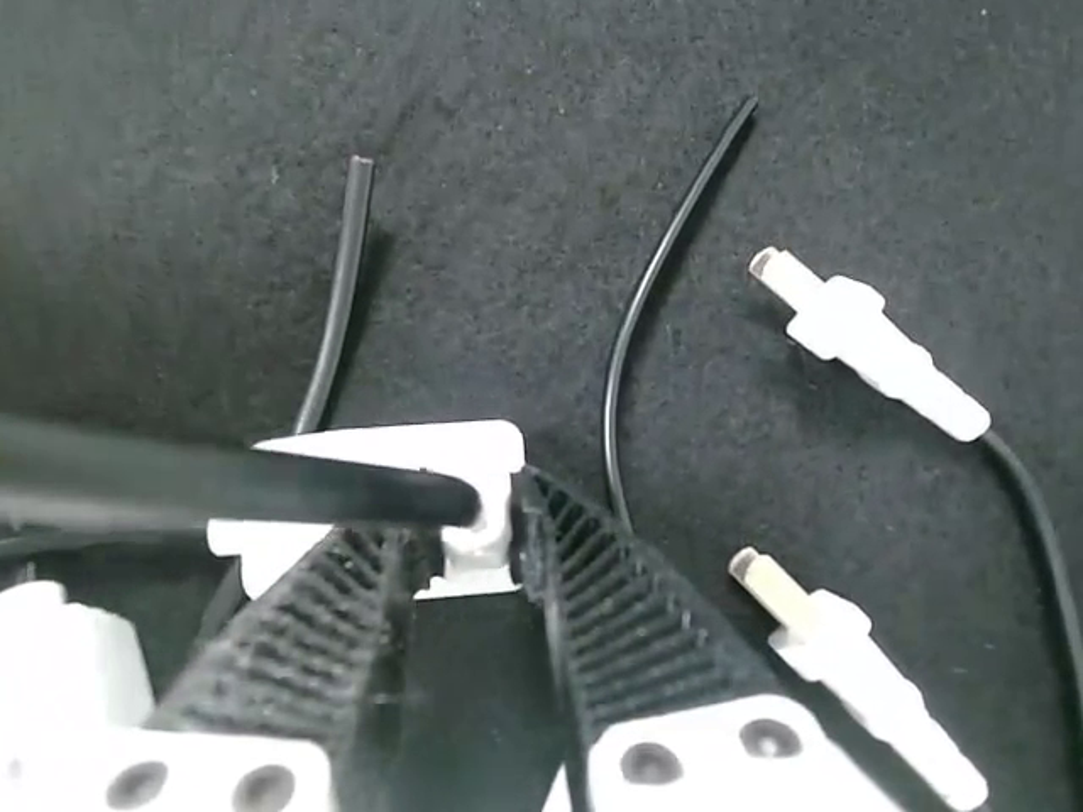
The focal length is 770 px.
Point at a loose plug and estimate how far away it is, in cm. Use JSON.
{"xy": [863, 339], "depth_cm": 13.6}
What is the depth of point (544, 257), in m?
0.157
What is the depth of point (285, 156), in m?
0.161
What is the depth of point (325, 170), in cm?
16.1
